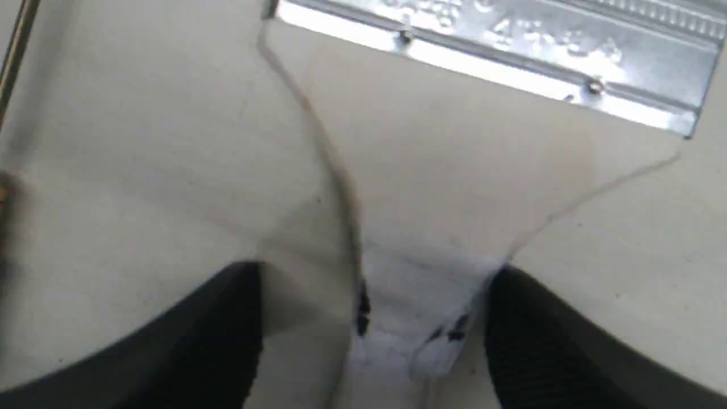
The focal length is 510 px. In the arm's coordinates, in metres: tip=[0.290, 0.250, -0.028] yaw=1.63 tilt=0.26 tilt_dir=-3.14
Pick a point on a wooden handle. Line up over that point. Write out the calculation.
Wooden handle: at (398, 318)
Going straight down, the gripper lands at: (373, 303)
Error right in the picture ≈ 0.006 m
Error up in the picture ≈ -0.001 m
Picture right, in the arm's axes = (cos(yaw), sin(yaw)) = (cos(1.63), sin(1.63)) = (-0.059, 0.998)
Picture up, in the arm's axes = (-sin(yaw), cos(yaw)) = (-0.998, -0.059)
Move = error right × picture right + error up × picture up = 0.006 × (-0.059, 0.998) + (-0.001) × (-0.998, -0.059) = (0.001, 0.006) m
Target = tip + move = (0.290, 0.250) + (0.001, 0.006) = (0.291, 0.256) m
Distance to move = √(0.001² + 0.006²) = 0.006 m
Lined up before moving (within 0.02 m)? 0.006 < 0.02, so yes
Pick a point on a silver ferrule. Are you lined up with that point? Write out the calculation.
Silver ferrule: at (512, 62)
Going straight down, the gripper lands at: (373, 303)
Error right in the picture ≈ 0.029 m
Error up in the picture ≈ 0.056 m
Picture right, in the arm's axes = (cos(yaw), sin(yaw)) = (cos(1.63), sin(1.63)) = (-0.059, 0.998)
Picture up, in the arm's axes = (-sin(yaw), cos(yaw)) = (-0.998, -0.059)
Move = error right × picture right + error up × picture up = 0.029 × (-0.059, 0.998) + 0.056 × (-0.998, -0.059) = (-0.058, 0.026) m
Target = tip + move = (0.290, 0.250) + (-0.058, 0.026) = (0.232, 0.276) m
Distance to move = √((-0.058)² + 0.026²) = 0.064 m
Lined up (within 0.02 m)? 0.064 ≥ 0.02, so no
